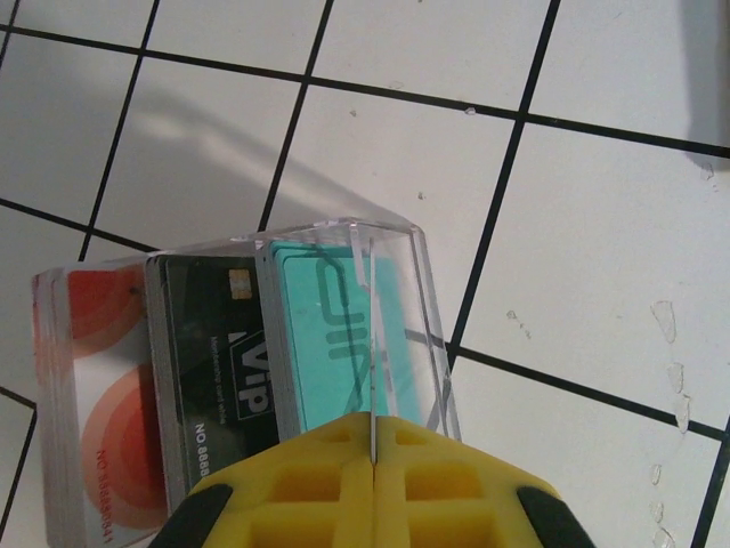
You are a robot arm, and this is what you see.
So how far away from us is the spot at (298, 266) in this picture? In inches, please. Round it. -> 6 in.
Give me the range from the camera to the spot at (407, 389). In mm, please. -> 177 mm.
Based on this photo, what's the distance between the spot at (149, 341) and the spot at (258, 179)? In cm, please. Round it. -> 9 cm.
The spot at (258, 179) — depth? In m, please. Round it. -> 0.22 m.
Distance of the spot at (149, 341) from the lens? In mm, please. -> 154 mm.
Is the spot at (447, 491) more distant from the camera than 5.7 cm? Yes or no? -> Yes.
